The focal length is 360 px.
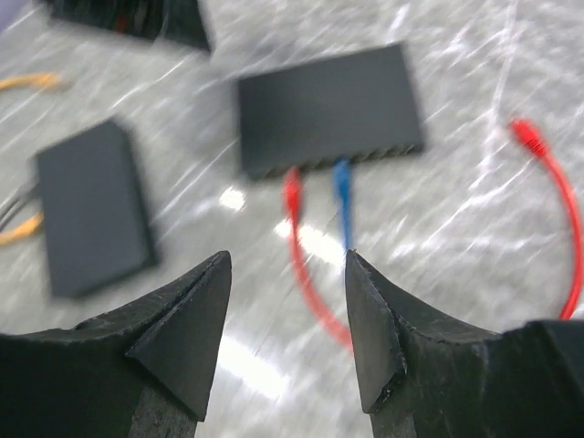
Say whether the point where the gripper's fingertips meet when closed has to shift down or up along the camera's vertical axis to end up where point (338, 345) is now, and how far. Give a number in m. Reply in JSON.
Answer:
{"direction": "down", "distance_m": 0.082}

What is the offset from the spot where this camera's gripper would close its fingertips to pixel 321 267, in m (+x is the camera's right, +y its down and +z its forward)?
(0.024, 0.024, 0.151)

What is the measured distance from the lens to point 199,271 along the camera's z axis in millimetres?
118

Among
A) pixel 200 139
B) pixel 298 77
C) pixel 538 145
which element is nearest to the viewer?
pixel 538 145

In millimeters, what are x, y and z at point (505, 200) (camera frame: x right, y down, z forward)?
(165, -13, 286)

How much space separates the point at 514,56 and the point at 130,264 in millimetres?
386

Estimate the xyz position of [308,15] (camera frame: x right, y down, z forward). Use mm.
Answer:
(11, -213, 375)

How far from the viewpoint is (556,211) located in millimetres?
276

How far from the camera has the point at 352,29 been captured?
0.36 m

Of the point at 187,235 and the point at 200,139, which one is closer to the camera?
the point at 187,235

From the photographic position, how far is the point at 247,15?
1.284 feet

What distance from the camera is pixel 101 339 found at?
2.32 inches

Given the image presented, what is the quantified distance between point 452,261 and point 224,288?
0.678ft

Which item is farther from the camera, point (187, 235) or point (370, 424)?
point (187, 235)

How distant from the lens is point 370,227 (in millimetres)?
301

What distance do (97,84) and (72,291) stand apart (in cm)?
23.9

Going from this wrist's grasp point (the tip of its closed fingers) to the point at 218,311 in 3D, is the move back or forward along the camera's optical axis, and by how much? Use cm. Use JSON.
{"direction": "back", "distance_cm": 2.2}

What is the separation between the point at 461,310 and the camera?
270mm

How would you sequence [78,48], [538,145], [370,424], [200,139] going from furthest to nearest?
1. [78,48]
2. [200,139]
3. [538,145]
4. [370,424]

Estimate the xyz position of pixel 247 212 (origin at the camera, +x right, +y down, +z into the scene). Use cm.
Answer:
(-4.6, -0.4, 32.7)

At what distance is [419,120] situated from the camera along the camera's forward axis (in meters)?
0.29

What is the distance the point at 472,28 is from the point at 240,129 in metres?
0.24

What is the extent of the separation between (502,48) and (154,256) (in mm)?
366

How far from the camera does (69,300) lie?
0.34 m

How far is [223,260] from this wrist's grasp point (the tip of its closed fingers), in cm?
2.7

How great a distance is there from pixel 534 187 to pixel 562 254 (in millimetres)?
55
